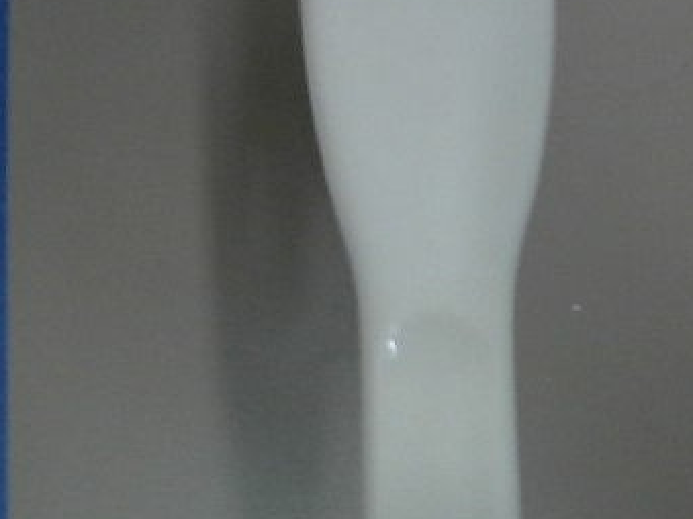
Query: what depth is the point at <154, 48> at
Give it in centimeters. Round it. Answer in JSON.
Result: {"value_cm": 30}
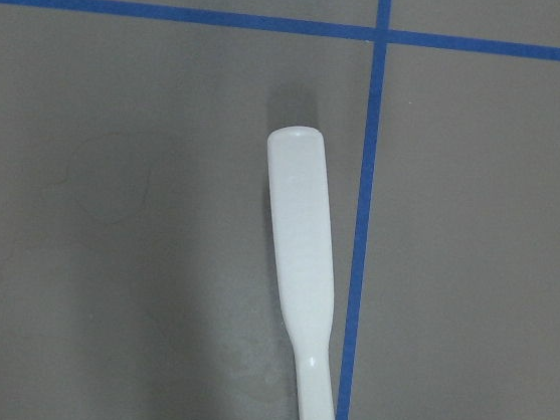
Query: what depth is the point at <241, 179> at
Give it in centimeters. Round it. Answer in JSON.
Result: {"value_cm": 36}
